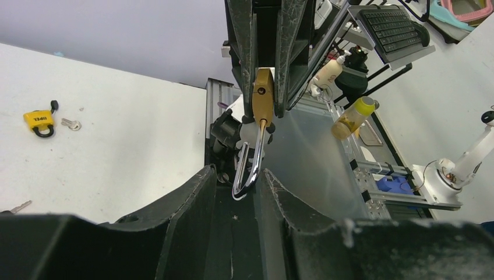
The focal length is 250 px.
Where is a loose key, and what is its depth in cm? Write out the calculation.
Position in the image: (71, 123)
Opposite edges: (61, 123), (80, 126)
Apparent span = √((80 − 61)² + (126 − 123)²) = 19 px
Actual span ≈ 4.2 cm
Distance = focal length × actual span / apparent span = 250 × 4.2 / 19 = 55.3 cm
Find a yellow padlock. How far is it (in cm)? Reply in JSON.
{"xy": [39, 121], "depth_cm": 54.4}
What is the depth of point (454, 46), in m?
2.040
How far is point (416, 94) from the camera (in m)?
2.284
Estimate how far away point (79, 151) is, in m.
0.562
